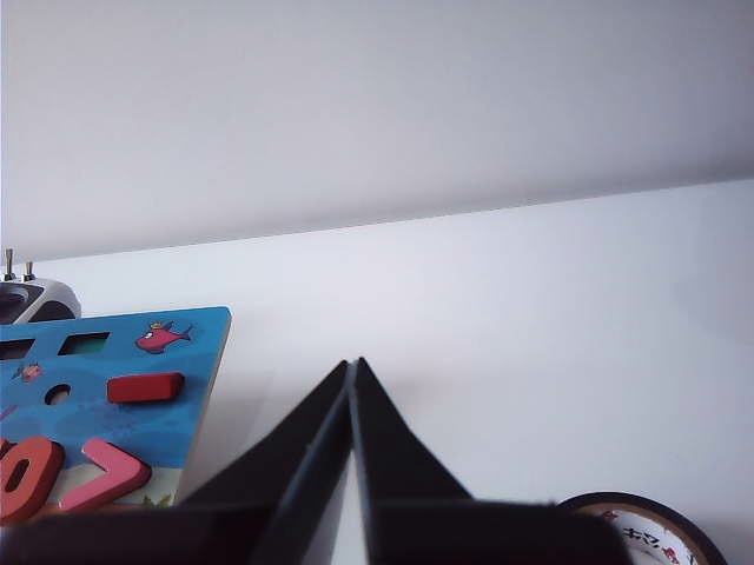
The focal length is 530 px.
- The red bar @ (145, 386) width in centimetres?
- Approximately 1.3 cm.
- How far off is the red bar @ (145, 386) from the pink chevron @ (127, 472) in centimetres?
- Approximately 4.2 cm.
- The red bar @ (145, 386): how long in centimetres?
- Approximately 3.4 cm.
